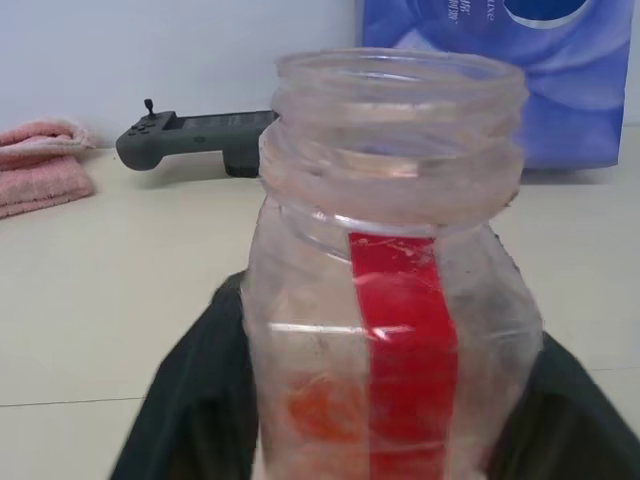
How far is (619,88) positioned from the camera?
34.1cm

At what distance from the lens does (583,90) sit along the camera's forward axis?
13.50 inches

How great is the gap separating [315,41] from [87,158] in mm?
305

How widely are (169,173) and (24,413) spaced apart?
29.6 cm

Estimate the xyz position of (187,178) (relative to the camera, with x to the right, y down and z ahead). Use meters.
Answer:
(-0.143, -0.070, 0.421)

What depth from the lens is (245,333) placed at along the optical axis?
0.218 ft

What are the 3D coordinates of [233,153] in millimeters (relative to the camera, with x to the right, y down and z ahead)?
(-91, -94, 407)

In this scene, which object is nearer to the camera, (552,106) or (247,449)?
(247,449)

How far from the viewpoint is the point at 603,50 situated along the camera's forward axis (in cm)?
33.6

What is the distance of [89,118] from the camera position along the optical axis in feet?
1.53

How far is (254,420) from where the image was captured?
0.216 ft

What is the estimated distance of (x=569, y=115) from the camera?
1.139ft

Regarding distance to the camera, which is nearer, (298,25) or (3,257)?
(3,257)

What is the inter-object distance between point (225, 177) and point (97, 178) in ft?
0.47

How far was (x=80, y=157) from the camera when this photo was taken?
0.48m

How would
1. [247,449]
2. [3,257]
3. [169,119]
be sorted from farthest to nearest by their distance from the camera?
1. [169,119]
2. [3,257]
3. [247,449]

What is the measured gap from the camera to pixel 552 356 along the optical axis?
0.230 ft

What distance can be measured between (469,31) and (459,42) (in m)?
0.01

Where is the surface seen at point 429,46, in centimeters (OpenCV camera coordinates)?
(9.4, -17.3, 34.2)

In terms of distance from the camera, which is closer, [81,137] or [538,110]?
[538,110]

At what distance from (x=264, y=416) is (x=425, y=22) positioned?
1.203 ft

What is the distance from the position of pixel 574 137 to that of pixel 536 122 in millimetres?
38

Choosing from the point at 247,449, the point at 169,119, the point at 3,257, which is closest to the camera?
the point at 247,449
